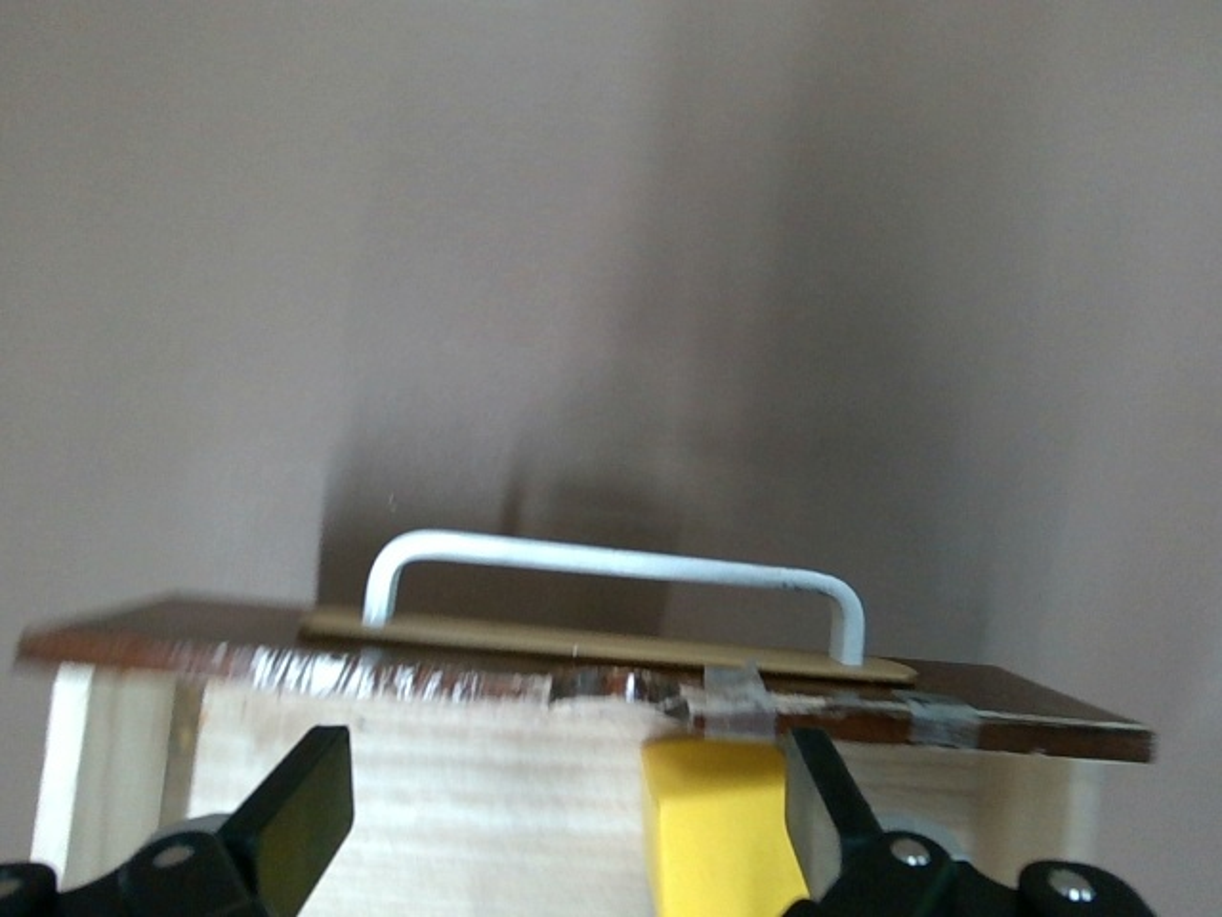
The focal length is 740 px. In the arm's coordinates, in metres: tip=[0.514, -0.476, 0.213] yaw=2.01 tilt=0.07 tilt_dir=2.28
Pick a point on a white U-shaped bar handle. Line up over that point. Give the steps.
White U-shaped bar handle: at (430, 543)
Where the gripper would land: (569, 666)
Offset right in the picture ≈ -0.046 m
Offset up in the picture ≈ 0.032 m
Picture right, in the arm's axes = (cos(yaw), sin(yaw)) = (cos(2.01), sin(2.01)) = (-0.425, 0.905)
Picture up, in the arm's axes = (-sin(yaw), cos(yaw)) = (-0.905, -0.425)
Move = offset right × picture right + offset up × picture up = -0.046 × (-0.425, 0.905) + 0.032 × (-0.905, -0.425) = (-0.009, -0.055) m
Goal = tip + move = (0.514, -0.476) + (-0.009, -0.055) = (0.505, -0.531) m
Length of the move = √((-0.009)² + (-0.055)²) = 0.056 m
Lined up already (within 0.02 m)? 0.056 ≥ 0.02, so no
